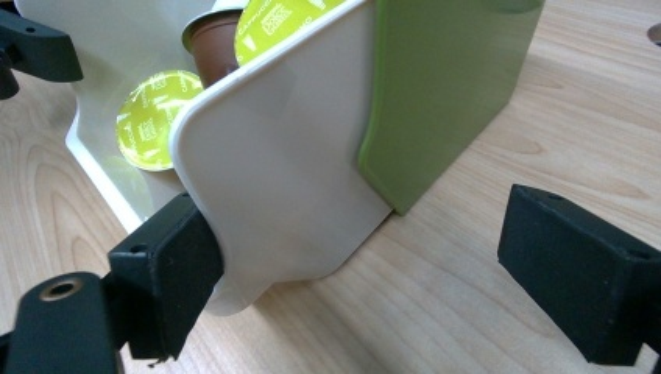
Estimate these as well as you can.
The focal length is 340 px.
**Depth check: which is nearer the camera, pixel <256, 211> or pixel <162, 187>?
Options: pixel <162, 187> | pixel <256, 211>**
pixel <256, 211>

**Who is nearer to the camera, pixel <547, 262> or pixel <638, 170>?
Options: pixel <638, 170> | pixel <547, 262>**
pixel <547, 262>

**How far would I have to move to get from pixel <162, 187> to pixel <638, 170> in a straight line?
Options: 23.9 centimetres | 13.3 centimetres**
23.9 centimetres

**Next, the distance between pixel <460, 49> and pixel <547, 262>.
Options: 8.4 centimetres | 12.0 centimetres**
8.4 centimetres

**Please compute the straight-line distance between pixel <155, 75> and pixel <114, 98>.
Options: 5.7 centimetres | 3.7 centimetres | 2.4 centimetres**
2.4 centimetres

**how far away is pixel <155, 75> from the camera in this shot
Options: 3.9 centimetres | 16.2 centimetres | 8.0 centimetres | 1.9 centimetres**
16.2 centimetres

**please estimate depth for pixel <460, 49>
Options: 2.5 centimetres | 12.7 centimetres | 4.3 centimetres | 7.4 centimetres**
12.7 centimetres

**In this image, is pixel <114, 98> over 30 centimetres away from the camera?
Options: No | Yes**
No

